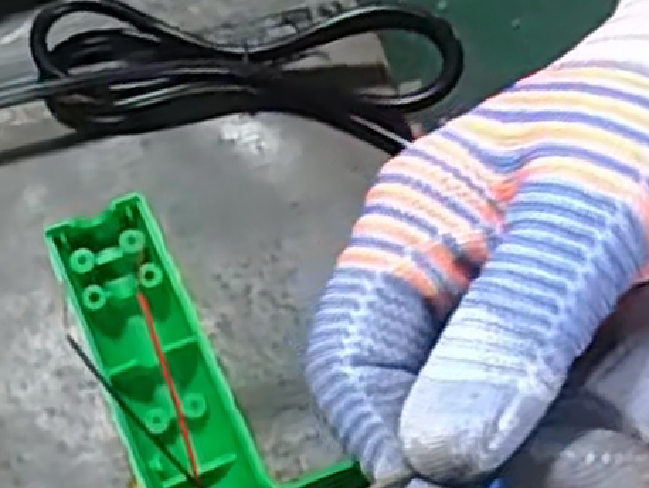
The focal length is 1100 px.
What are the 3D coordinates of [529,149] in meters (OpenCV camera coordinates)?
(0.040, -0.018, 0.217)

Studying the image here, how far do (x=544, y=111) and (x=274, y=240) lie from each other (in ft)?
0.552

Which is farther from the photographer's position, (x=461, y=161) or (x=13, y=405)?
(x=13, y=405)

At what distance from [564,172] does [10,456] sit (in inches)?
8.13

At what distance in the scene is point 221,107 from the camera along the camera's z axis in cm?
39.9

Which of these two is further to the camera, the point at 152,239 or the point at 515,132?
the point at 152,239

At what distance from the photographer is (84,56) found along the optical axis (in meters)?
0.409

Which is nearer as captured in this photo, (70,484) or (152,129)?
(70,484)

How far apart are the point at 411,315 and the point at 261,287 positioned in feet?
0.493

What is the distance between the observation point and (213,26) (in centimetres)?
42.1

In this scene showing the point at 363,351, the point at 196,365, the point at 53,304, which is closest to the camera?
the point at 363,351

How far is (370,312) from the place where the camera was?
21.8 centimetres

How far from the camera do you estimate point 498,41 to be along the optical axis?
150.2cm

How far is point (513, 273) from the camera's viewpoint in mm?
205

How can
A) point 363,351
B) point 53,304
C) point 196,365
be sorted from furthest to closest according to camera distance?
point 53,304
point 196,365
point 363,351

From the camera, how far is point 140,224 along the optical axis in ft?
1.092

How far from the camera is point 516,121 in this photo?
22.2 cm

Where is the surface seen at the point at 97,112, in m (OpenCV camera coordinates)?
(-0.082, -0.047, 0.396)

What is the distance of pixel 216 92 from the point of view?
0.397 m

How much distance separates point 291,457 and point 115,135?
13.9 centimetres

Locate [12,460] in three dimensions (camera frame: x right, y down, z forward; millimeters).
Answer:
(-97, 67, 336)

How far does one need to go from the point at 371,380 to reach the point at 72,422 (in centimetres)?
15.5

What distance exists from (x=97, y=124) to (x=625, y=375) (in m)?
0.238
